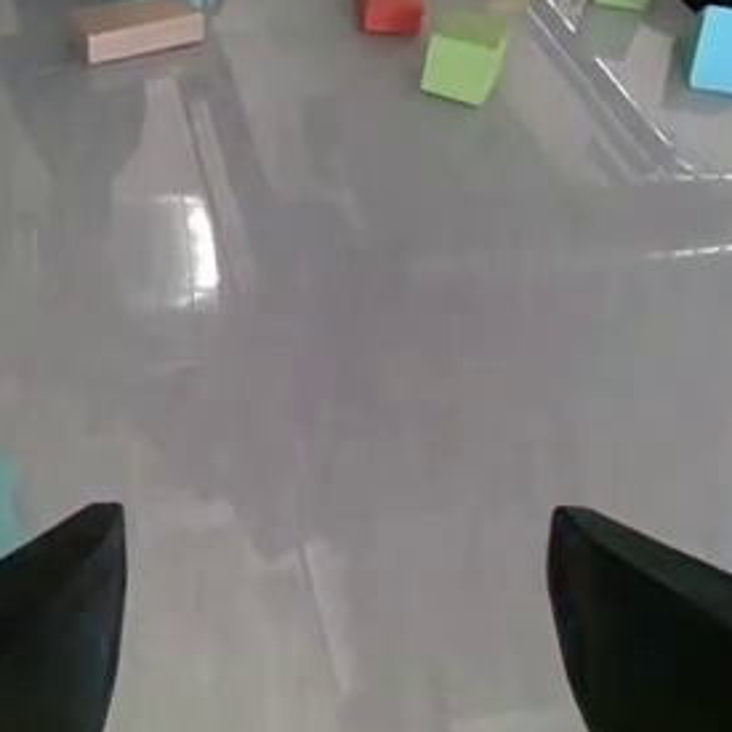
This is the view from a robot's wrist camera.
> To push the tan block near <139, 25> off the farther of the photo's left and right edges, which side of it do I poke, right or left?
left
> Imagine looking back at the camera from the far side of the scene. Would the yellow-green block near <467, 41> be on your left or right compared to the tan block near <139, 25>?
left
